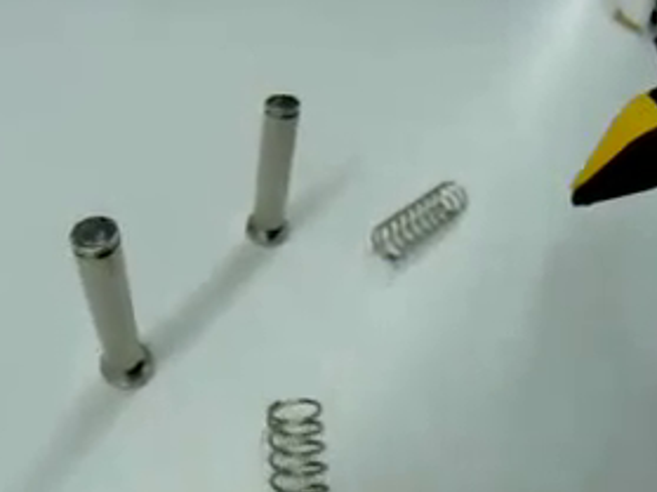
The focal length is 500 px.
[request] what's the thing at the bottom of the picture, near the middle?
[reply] a metal coil spring
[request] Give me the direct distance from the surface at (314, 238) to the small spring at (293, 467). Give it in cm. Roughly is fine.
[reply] 9 cm.
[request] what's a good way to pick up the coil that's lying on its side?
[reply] grip it gently so it doesn't get squashed
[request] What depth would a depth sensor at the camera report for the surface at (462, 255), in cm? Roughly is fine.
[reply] 21 cm.
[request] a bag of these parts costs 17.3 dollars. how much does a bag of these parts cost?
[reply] 17.3 dollars
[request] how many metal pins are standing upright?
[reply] there are two metal pins standing up.
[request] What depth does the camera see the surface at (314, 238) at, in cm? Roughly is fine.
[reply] 20 cm.
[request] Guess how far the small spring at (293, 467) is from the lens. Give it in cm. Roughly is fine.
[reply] 13 cm.
